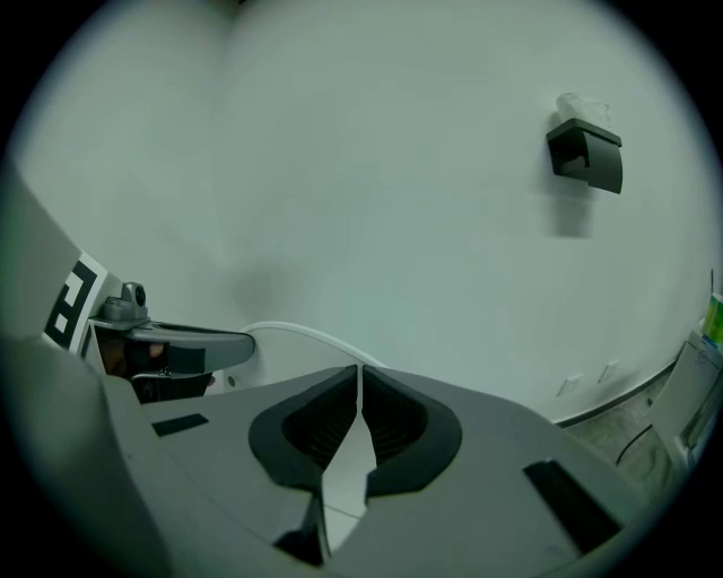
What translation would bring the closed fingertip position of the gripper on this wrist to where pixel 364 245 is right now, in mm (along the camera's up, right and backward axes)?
(148, 9, -293)

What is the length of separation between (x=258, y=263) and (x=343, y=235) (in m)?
0.327

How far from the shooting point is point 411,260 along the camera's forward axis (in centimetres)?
37.9

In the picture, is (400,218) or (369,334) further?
(369,334)

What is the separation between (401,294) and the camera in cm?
41.0

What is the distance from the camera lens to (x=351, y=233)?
15.68 inches

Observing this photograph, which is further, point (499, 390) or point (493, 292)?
point (499, 390)

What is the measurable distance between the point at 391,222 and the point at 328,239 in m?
0.164

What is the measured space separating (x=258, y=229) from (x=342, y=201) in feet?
0.981

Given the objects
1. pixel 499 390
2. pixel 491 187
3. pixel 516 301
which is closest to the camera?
pixel 491 187

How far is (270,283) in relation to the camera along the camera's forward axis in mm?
524

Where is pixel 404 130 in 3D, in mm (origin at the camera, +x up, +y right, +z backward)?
(336, 90, -288)

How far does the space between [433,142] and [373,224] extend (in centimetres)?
22.4

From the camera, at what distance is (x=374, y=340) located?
474mm

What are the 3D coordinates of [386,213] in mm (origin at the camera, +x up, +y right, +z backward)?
(160, 52, -362)

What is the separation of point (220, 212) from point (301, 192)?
0.388 meters

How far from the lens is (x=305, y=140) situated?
1.145 ft

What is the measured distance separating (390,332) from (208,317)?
626 mm

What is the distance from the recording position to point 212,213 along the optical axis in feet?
1.624

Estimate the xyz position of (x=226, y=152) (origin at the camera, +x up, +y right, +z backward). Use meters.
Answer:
(0.477, -0.493, -0.419)

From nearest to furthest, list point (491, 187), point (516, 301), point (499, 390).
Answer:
point (491, 187)
point (516, 301)
point (499, 390)

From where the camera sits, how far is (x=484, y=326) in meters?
0.371

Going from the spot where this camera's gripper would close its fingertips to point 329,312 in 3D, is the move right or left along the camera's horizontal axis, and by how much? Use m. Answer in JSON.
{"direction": "left", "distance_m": 0.093}

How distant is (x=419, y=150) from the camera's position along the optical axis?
297 millimetres

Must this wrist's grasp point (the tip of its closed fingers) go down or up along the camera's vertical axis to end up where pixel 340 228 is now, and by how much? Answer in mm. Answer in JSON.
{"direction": "up", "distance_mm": 192}

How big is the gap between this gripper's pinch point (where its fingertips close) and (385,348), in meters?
0.393
